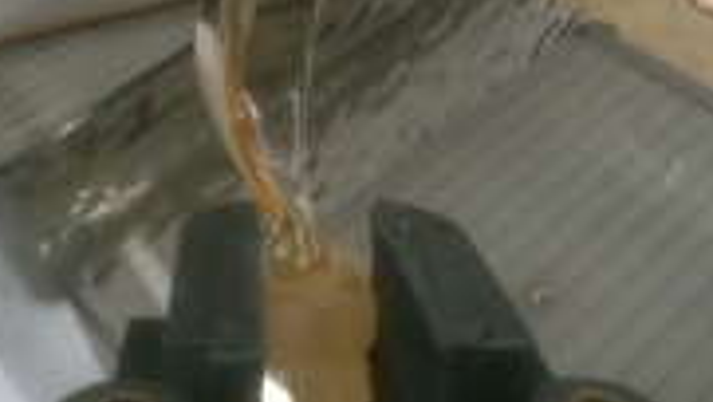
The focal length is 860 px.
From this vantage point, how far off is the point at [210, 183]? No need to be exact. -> About 26 cm
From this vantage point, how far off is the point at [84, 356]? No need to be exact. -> About 28 cm
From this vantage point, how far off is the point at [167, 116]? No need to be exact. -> About 27 cm
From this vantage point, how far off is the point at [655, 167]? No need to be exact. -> About 34 cm
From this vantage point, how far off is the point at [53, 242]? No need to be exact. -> About 27 cm
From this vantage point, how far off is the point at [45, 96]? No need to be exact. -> About 35 cm
